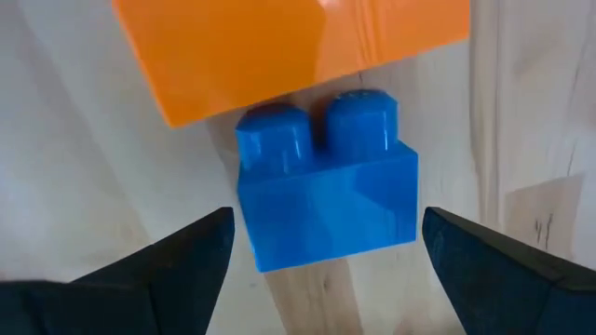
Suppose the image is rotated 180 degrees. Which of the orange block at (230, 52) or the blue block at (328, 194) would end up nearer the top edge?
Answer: The blue block.
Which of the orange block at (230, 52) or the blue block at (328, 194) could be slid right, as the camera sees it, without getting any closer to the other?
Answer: The blue block.
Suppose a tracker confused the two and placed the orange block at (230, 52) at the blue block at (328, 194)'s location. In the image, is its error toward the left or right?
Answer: Right.
